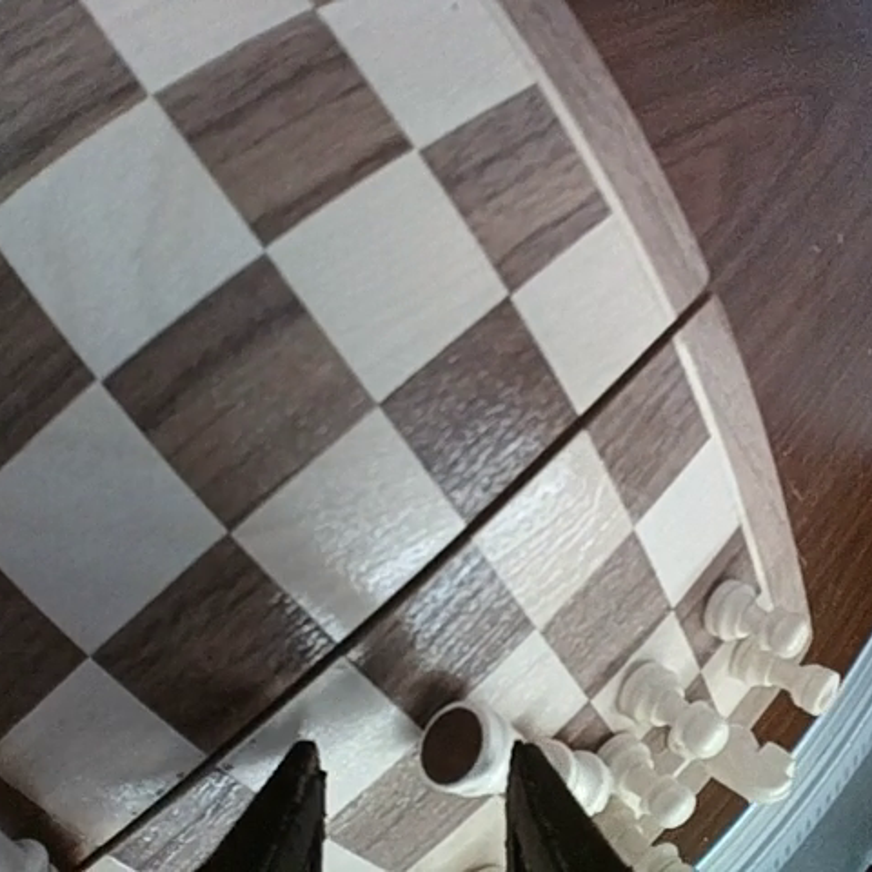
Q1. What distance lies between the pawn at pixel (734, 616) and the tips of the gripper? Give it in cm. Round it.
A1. Approximately 9 cm.

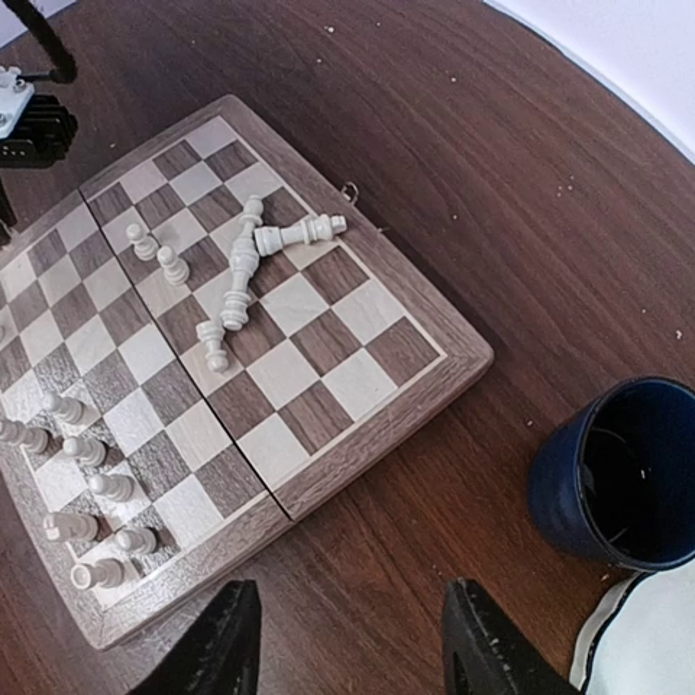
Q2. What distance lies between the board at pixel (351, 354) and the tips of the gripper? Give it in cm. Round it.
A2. Approximately 18 cm.

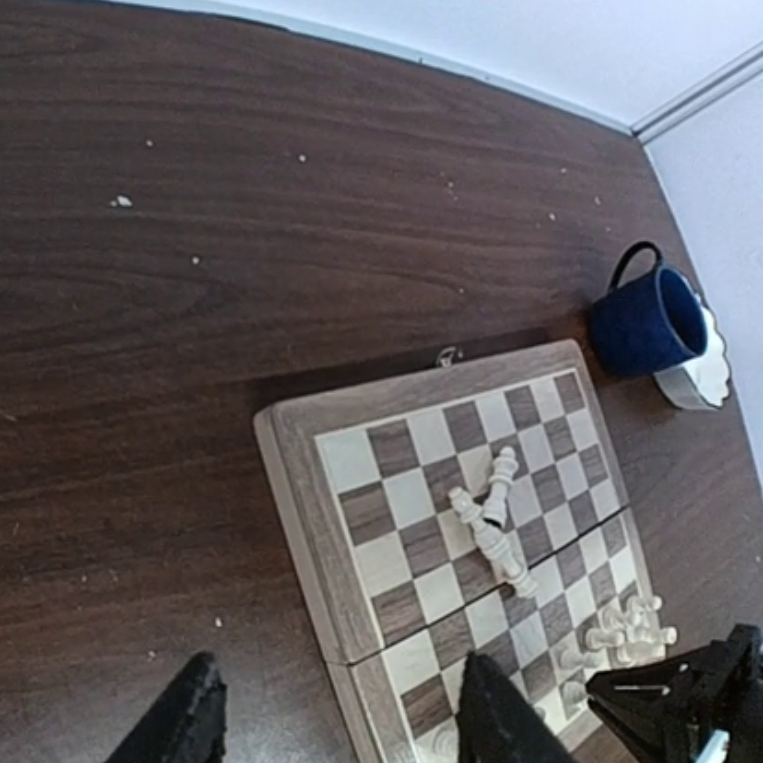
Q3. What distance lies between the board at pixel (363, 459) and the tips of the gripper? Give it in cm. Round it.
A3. Approximately 25 cm.

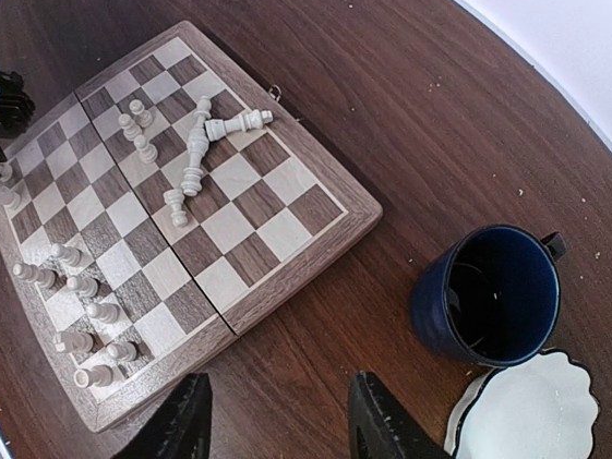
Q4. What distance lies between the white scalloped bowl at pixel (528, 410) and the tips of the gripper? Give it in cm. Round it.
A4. Approximately 27 cm.

